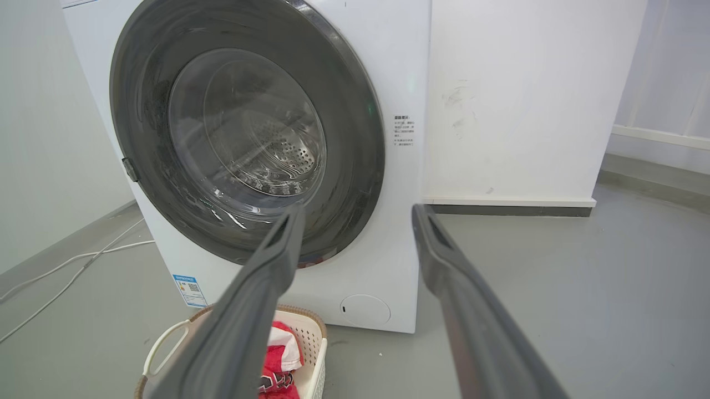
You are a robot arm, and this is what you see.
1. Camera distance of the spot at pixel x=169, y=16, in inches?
15.0
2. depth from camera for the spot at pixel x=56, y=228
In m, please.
0.997
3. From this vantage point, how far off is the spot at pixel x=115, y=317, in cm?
76.8
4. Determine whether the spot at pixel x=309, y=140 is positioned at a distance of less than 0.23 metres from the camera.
no
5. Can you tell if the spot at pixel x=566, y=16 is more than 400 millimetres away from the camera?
yes
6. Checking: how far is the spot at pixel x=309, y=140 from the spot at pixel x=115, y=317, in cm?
80.9
